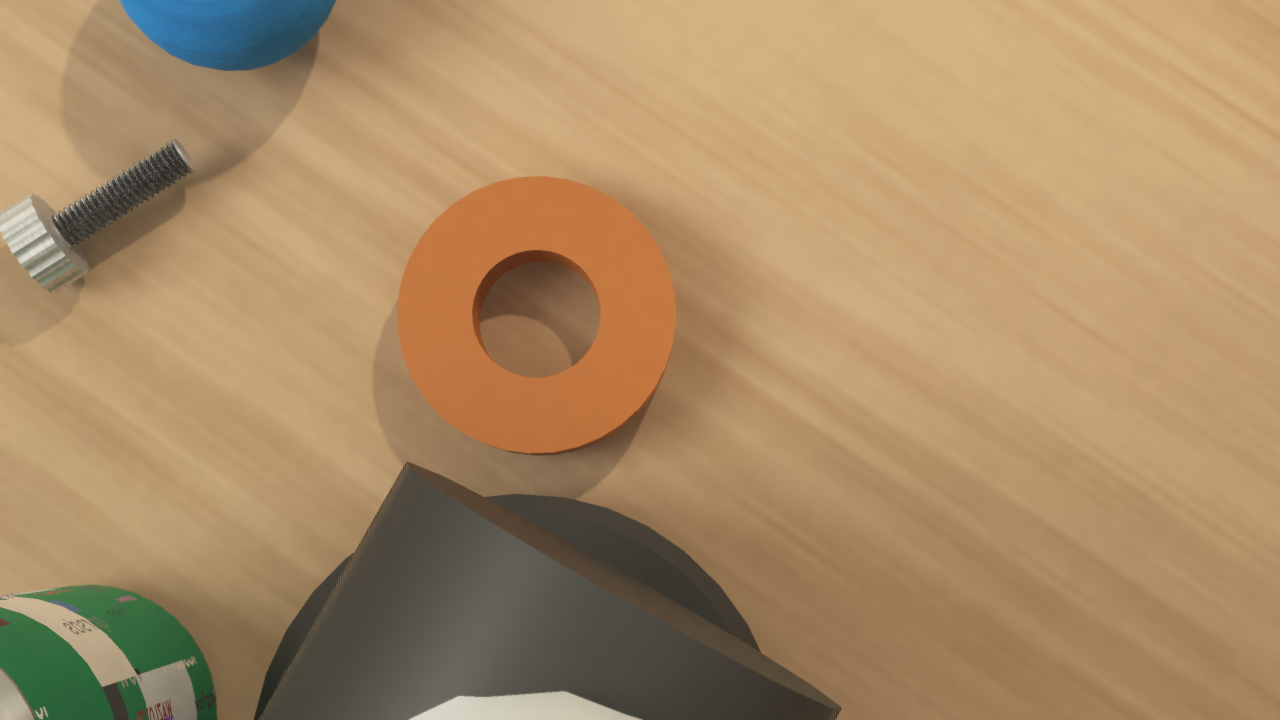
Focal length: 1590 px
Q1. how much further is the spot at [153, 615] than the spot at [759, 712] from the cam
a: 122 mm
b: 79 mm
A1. a: 122 mm

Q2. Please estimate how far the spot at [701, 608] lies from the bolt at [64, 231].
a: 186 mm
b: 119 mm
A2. a: 186 mm

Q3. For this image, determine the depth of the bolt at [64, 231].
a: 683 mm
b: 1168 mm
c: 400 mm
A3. c: 400 mm

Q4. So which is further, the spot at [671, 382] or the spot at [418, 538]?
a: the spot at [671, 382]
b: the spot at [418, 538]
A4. a: the spot at [671, 382]

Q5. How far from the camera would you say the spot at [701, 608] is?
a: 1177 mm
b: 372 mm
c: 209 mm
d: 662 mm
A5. b: 372 mm

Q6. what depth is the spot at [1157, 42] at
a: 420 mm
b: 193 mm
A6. a: 420 mm

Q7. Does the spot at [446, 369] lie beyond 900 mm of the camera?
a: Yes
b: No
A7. b: No

